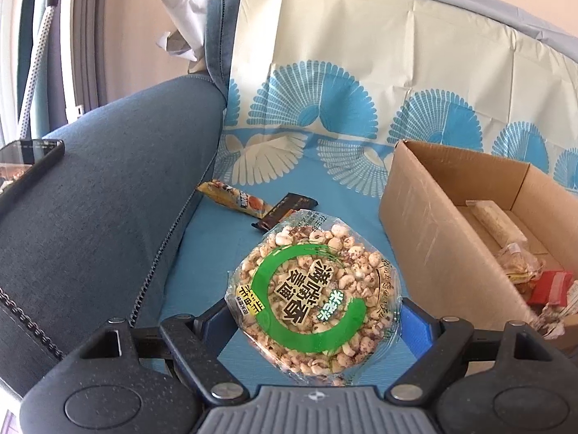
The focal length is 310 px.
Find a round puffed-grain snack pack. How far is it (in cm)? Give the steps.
Pixel: (315, 297)
Edges: (257, 246), (379, 356)
Size in pixels = sqrt((379 - 257)^2 + (356 - 246)^2) = 164 px
Real size ≈ 7.2 cm
Distance = focal length * real size / size in pixels = 310 * 7.2 / 164 = 13.6 cm
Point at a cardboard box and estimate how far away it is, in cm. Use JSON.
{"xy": [443, 249], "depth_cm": 27.8}
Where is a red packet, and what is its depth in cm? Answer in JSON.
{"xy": [552, 286], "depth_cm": 28.7}
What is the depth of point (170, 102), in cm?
39.5
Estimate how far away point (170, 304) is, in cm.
29.3
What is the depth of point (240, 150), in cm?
54.9
